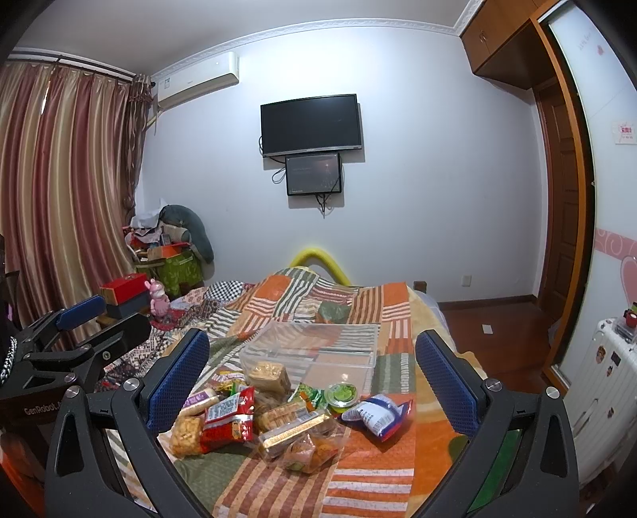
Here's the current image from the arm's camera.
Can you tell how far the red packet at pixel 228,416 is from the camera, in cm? It's 28.8 cm away.
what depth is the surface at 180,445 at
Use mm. It's roughly 254 mm from the lens.
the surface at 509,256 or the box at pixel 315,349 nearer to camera That's the box at pixel 315,349.
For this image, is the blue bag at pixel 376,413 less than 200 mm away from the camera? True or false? False.
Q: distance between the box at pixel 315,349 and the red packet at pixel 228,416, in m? Close to 0.302 m.
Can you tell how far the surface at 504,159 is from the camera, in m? The camera is 1.388 m from the surface at 504,159.
